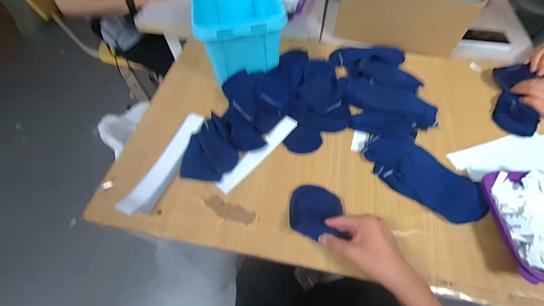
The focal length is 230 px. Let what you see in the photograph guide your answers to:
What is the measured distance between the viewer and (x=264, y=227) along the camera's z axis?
0.420m

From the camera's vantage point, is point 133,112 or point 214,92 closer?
point 214,92

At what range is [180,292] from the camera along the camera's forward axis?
578 mm

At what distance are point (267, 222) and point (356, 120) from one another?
0.995 ft

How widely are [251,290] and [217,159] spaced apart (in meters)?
0.367

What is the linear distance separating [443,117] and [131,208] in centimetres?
67.3

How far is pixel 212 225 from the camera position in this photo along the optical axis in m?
0.419

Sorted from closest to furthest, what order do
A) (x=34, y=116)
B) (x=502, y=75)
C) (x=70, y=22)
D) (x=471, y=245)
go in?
(x=471, y=245)
(x=34, y=116)
(x=502, y=75)
(x=70, y=22)

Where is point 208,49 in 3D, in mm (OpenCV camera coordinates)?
(-137, -226, 509)

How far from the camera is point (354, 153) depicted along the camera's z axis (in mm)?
500

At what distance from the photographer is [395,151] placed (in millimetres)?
467

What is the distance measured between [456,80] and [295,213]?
54.6cm

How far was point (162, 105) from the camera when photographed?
549 mm

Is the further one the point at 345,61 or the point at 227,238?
the point at 345,61

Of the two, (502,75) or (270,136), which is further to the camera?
(502,75)

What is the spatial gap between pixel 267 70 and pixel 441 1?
1.528 ft

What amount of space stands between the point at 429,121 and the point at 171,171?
558 millimetres

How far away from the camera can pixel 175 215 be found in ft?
1.405

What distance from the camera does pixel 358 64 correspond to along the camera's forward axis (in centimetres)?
59.7

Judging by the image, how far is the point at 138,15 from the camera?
0.778 meters

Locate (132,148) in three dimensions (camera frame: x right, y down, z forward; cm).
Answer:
(-29.9, -0.9, 50.3)

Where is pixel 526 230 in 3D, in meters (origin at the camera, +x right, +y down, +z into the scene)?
(0.415, 0.127, 0.382)

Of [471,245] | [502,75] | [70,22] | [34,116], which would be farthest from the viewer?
[70,22]
